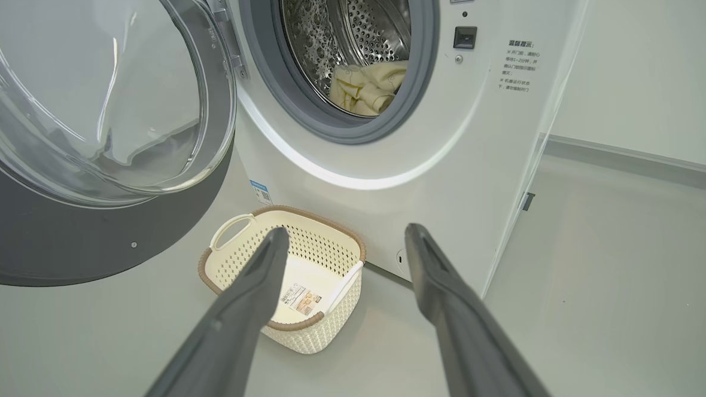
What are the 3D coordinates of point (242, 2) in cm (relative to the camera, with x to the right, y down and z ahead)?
(-17.1, -30.5, 44.7)

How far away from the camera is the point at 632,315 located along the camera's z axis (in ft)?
1.771

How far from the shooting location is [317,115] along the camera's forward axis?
0.530 metres

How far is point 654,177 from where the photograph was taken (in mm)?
834

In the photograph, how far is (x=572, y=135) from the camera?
2.811ft

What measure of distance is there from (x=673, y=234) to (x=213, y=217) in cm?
118.0

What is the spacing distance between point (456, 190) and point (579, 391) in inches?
14.98

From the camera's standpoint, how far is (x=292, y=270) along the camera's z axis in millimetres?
688

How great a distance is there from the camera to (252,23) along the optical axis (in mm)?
464

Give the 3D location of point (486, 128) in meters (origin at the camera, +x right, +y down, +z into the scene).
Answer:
(0.149, -0.079, 0.335)

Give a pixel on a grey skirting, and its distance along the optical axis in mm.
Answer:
(635,155), 806 mm

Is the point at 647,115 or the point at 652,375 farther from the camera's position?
the point at 647,115

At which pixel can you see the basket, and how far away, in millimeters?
(324, 321), 462 millimeters

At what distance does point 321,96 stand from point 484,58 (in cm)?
34.4

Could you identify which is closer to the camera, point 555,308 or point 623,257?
point 555,308

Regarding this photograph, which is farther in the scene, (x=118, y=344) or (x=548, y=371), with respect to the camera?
(x=118, y=344)

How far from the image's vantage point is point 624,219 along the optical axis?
0.721 meters

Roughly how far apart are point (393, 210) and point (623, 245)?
568 millimetres

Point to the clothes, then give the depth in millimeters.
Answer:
(365, 86), 576 millimeters

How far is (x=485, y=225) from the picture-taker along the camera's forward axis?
1.355 feet
